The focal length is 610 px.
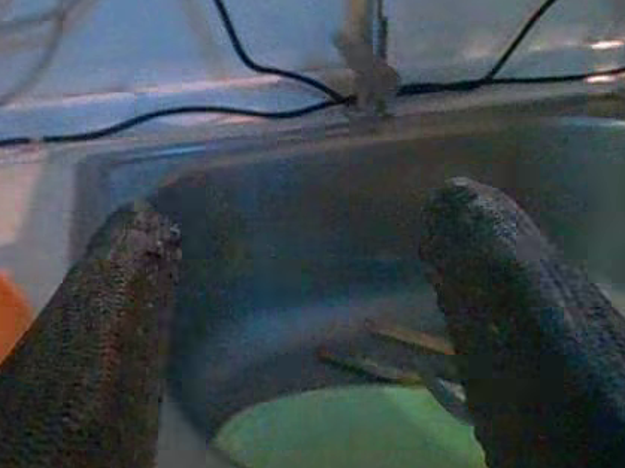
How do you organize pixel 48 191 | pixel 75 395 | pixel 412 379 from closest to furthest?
pixel 75 395
pixel 48 191
pixel 412 379

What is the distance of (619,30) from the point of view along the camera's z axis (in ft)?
2.206

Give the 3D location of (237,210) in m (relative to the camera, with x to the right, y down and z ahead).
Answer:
(-0.060, -0.018, 0.479)

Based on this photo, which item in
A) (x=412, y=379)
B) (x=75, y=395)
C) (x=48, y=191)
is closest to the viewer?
(x=75, y=395)

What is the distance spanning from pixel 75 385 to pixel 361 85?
0.476 meters

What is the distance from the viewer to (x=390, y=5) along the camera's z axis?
0.565 meters

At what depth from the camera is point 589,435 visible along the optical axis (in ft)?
0.217

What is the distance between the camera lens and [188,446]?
20.4 centimetres

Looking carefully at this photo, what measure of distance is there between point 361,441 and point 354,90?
11.88 inches

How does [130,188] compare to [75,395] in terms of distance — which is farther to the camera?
[130,188]

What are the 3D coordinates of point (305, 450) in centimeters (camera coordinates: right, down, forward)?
(-0.6, 14.4, 41.6)

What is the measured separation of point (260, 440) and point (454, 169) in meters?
0.281

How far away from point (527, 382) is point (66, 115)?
497 mm

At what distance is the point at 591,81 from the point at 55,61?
0.528m

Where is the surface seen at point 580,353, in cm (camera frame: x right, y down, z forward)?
(2.8, 1.3, 6.8)

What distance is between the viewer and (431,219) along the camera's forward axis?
0.106 m

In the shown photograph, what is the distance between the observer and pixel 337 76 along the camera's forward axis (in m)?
0.554

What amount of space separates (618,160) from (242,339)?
0.360 m

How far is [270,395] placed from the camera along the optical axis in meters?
0.481

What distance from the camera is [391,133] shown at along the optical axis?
51.8cm

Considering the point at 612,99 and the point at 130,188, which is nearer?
the point at 130,188

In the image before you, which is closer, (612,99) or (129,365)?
(129,365)

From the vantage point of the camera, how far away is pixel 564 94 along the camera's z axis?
23.62 inches
